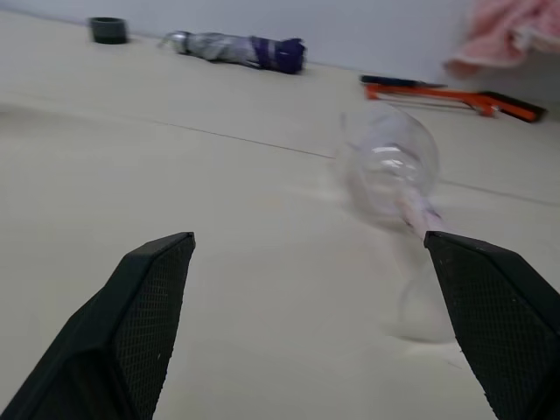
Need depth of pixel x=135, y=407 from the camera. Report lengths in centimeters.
6.2 centimeters
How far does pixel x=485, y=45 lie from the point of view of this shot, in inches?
20.7 inches
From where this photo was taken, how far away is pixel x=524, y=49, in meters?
0.497 meters
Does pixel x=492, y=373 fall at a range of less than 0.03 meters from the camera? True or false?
False
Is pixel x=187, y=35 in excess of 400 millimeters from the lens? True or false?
True
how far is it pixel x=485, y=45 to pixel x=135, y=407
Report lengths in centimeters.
64.5 centimeters
